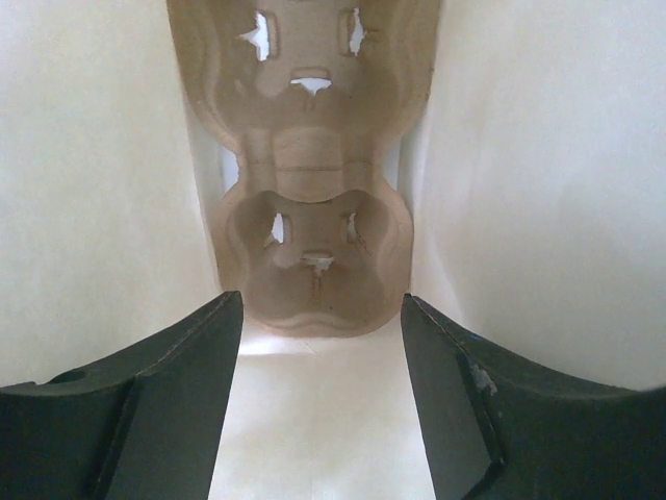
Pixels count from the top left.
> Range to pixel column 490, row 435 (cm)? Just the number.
7.2
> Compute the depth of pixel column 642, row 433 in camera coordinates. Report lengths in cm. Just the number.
4.2
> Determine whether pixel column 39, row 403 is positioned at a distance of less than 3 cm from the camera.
no
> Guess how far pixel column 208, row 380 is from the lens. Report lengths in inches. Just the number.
4.3
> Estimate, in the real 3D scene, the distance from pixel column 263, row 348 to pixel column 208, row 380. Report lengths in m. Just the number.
0.142
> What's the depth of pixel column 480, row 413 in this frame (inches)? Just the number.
3.0
